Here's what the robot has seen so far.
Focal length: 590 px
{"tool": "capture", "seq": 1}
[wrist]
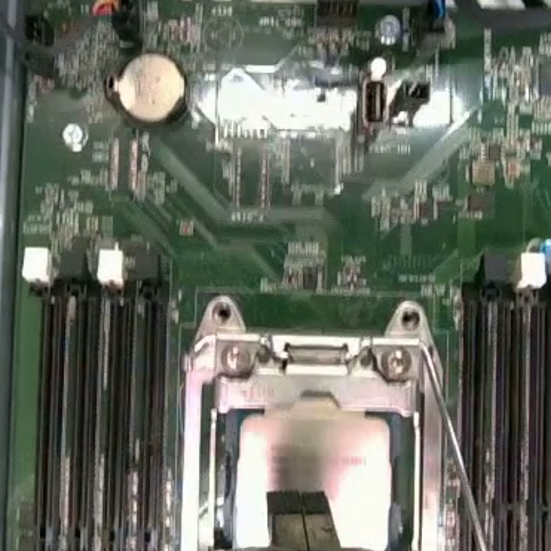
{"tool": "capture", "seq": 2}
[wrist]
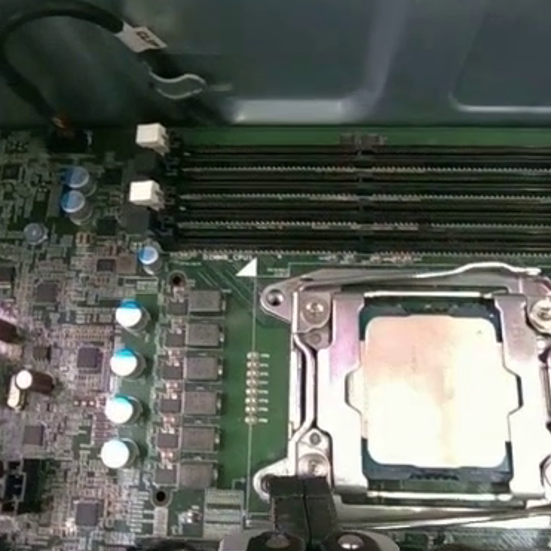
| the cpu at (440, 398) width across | 4.8 cm |
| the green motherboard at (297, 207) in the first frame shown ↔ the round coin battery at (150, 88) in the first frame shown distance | 5.6 cm |
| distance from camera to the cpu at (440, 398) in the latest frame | 16.9 cm |
